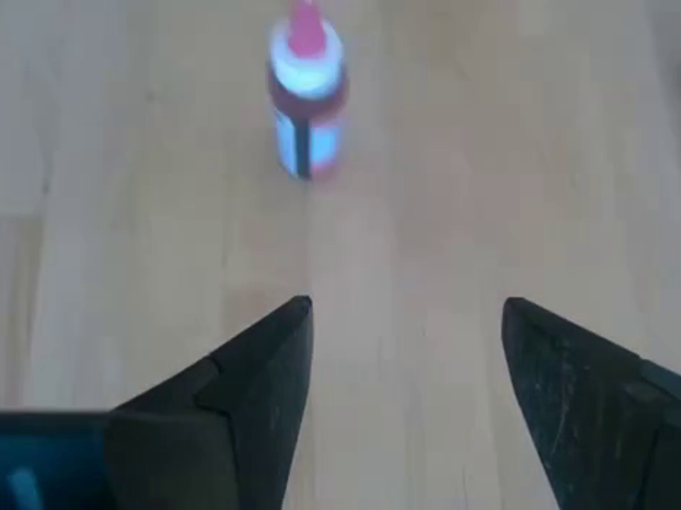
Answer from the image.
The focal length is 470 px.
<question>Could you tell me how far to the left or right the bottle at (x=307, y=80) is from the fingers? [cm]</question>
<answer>left: 3.0 centimeters</answer>
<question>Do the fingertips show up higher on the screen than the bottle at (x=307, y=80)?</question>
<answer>no</answer>
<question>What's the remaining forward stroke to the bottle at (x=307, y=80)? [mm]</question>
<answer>98 millimeters</answer>
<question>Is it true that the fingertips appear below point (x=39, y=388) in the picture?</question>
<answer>no</answer>
